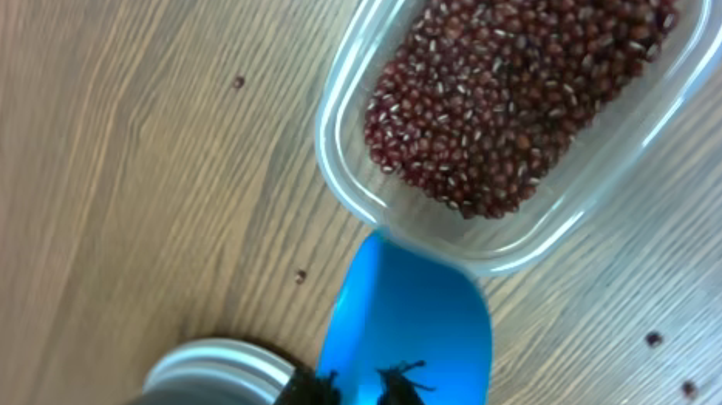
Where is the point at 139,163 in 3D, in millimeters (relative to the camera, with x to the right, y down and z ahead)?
(-144, -25, 326)

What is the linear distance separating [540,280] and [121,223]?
0.28 meters

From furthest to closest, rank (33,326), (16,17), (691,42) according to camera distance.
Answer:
(33,326)
(16,17)
(691,42)

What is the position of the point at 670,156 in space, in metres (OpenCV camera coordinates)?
(0.155, -0.023, 0.250)

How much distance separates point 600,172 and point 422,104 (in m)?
0.09

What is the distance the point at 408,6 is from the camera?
20.8cm

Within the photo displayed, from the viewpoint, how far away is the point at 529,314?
295 millimetres

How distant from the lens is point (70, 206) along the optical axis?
35.1 centimetres

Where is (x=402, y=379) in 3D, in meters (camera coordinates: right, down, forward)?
(0.007, 0.031, 0.087)

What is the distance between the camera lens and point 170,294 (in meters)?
0.35

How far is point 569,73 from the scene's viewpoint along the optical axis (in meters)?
0.22

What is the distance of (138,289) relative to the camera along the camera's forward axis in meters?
0.36

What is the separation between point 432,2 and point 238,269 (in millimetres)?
207

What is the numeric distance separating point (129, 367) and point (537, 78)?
359 mm

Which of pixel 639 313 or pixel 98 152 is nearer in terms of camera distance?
pixel 639 313

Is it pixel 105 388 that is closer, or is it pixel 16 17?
pixel 16 17

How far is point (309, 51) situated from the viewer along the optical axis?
27.6 cm

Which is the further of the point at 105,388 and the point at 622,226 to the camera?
the point at 105,388

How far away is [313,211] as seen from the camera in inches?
12.09

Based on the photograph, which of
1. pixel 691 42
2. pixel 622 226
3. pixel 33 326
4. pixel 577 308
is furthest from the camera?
pixel 33 326

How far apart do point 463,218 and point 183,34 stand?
19.0 centimetres

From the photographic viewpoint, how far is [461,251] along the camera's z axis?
217mm

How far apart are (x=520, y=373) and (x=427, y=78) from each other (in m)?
0.19
